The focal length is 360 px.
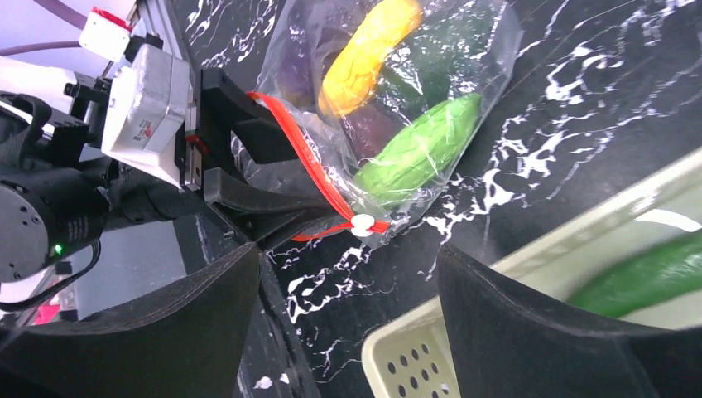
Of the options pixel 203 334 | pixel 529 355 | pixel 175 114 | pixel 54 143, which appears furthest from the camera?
pixel 54 143

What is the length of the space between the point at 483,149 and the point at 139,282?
1.823 ft

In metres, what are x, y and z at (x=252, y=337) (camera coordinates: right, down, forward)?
(-0.114, 0.156, 0.413)

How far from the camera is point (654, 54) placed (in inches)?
8.78

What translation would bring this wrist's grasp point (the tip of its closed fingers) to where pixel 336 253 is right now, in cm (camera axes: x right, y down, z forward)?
(-1.3, 3.0, 20.1)

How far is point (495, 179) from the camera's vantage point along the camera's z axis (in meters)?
0.27

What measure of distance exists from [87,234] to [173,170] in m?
0.07

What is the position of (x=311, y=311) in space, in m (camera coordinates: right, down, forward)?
(-0.040, 0.110, 0.362)

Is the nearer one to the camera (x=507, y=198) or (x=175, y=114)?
(x=175, y=114)

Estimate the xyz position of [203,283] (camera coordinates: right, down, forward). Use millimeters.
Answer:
(-40, 22, 97)

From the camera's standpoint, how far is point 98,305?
0.66 m

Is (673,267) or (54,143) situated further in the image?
(54,143)

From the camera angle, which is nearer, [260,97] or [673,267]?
[673,267]

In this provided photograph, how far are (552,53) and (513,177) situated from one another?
0.09m

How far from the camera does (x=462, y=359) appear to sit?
11.4cm

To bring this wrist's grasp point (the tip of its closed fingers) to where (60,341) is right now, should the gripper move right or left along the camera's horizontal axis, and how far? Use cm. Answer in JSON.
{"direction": "left", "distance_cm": 3.7}

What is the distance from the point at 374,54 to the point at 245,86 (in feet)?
0.75

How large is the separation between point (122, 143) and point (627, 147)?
29.8 cm

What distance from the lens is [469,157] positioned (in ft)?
0.93

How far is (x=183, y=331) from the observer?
0.267 feet

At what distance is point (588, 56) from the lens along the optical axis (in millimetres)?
244

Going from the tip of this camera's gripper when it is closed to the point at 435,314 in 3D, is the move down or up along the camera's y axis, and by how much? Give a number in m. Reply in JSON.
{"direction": "down", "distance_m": 0.053}

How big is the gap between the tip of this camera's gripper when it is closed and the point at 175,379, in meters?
0.08

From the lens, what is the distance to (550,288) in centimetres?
24.0

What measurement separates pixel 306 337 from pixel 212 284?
0.29 metres

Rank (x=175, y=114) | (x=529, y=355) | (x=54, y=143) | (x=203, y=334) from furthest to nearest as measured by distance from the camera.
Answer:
1. (x=54, y=143)
2. (x=175, y=114)
3. (x=203, y=334)
4. (x=529, y=355)

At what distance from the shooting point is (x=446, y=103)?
26.3 cm
